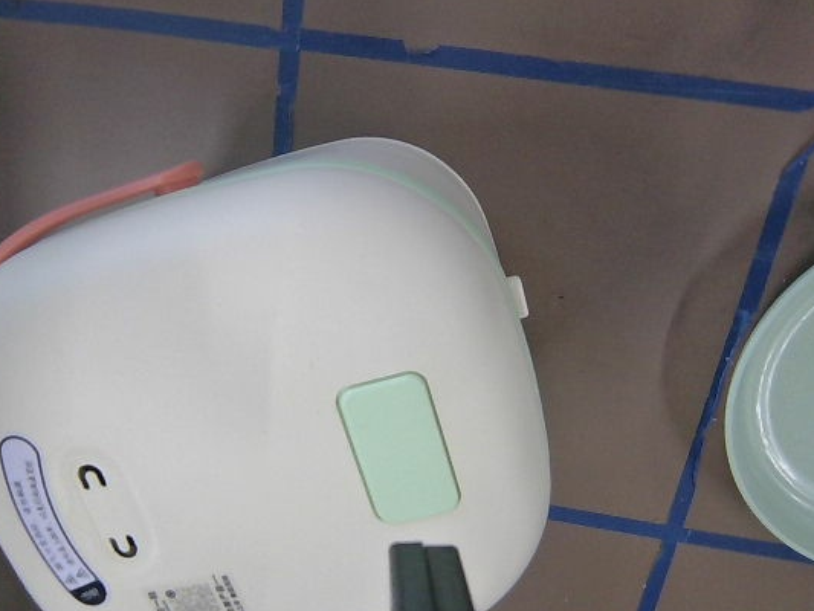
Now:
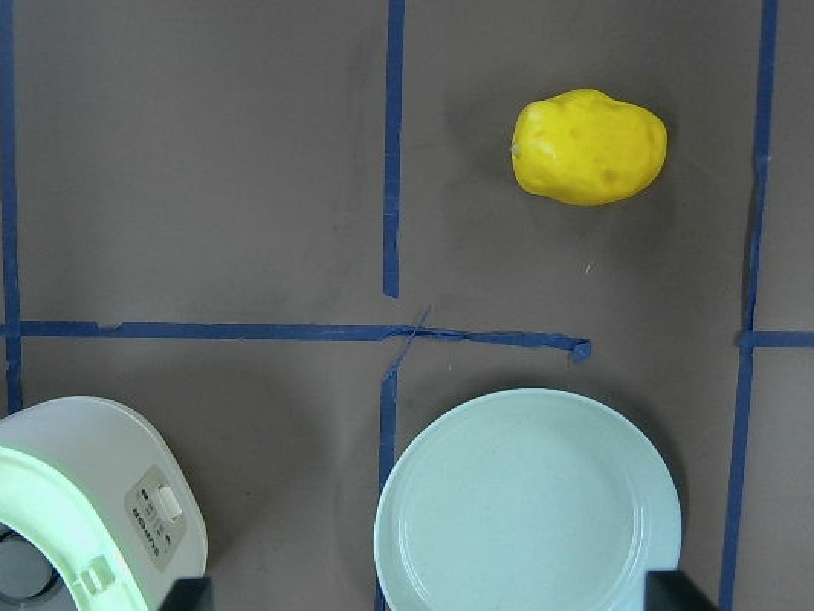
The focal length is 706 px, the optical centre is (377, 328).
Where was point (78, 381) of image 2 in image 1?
[367, 121]
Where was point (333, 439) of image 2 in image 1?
[692, 242]
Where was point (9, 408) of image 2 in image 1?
[276, 146]
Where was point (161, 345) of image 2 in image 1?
[485, 84]
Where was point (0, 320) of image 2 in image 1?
[276, 24]
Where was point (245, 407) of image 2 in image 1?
[582, 183]
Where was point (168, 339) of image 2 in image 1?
[497, 77]
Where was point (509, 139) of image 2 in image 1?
out of view
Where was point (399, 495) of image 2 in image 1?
[778, 328]
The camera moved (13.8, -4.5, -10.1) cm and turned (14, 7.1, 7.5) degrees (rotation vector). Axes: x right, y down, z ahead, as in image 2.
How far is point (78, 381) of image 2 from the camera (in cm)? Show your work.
In image 1: (367, 121)
Lens distortion: small
Without the rotation = (367, 121) rotated by (-14, -7.1, -7.5) degrees = (266, 306)
Shift in x = 266 − 78 = 188 px
Pixels from centre = 266 − 377 = -111 px
Depth = (focal length × move right − pixels from centre × move ahead) / shift = (706 × 13.8 − (-111) × (-10.1)) / 188 = (9742.8 − 1121.1) / 188 = 8621.7 / 188 = 45.9 cm
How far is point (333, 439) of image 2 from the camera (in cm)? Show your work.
In image 1: (692, 242)
Lens distortion: small
Without the rotation = (692, 242) rotated by (-14, -7.1, -7.5) degrees = (588, 382)
Shift in x = 588 − 333 = 255 px
Pixels from centre = 588 − 377 = 211 px
Depth = (focal length × move right − pixels from centre × move ahead) / shift = (706 × 13.8 − 211 × (-10.1)) / 255 = (9742.8 − (-2131.1)) / 255 = 11873.9 / 255 = 46.6 cm
